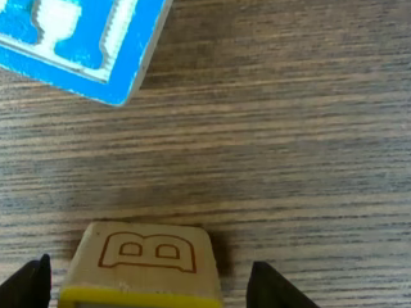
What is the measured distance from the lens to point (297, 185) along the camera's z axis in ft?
0.350

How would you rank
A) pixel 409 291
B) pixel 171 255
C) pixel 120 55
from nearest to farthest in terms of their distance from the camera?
1. pixel 120 55
2. pixel 171 255
3. pixel 409 291

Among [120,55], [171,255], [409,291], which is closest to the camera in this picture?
[120,55]

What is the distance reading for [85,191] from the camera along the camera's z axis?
0.103 meters

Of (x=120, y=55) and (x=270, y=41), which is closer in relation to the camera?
(x=120, y=55)

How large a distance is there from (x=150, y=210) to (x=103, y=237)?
0.55 inches

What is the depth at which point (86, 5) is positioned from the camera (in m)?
0.065

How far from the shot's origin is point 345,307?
4.54 inches

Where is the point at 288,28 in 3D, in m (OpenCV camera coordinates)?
(0.019, -0.029, 0.098)

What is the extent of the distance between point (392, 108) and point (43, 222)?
0.295 ft

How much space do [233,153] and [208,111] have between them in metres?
0.012

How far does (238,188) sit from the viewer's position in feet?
0.348

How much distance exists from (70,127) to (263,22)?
0.172ft

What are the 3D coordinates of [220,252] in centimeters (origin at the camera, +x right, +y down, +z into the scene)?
(0.3, 2.5, 10.9)

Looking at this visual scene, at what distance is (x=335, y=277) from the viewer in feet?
0.372

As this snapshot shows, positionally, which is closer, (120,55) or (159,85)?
(120,55)

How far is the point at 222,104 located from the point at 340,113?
28 millimetres

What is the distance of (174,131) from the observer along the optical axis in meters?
0.101

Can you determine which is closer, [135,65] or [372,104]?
[135,65]

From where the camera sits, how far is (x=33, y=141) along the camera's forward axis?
0.099 metres

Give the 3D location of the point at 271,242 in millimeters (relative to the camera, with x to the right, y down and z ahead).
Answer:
(16, 22, 110)

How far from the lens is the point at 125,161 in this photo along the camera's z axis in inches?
4.01

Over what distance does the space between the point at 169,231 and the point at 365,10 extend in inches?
2.71
